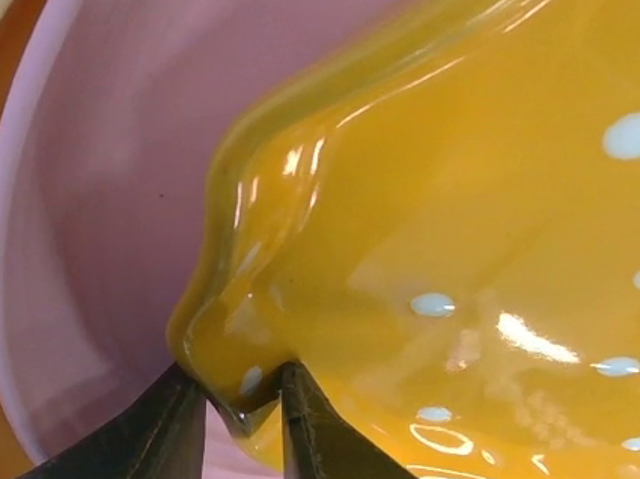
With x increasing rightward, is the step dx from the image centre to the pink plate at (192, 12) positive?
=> no
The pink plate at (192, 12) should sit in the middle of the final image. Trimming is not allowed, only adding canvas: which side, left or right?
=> left
